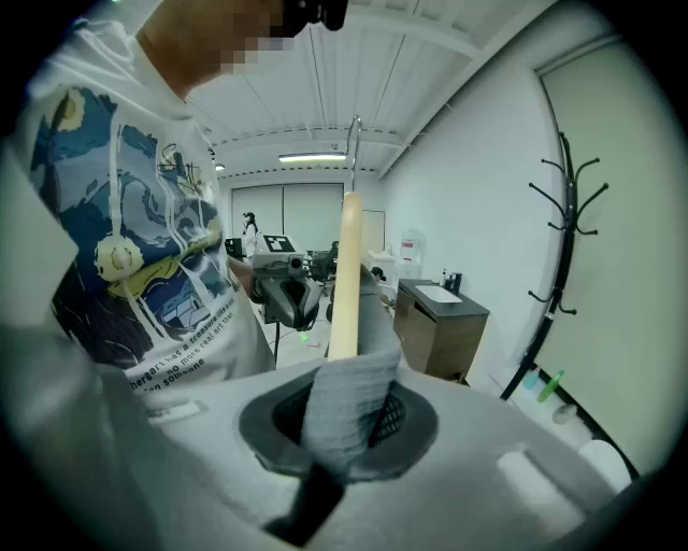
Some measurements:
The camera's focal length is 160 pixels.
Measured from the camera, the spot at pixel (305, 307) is 0.21m away.
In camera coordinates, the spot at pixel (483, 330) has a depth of 0.97m.
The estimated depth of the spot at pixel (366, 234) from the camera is 4.20m.
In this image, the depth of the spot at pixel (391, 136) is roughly 2.16m.
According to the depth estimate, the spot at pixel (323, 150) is 2.92m from the camera.
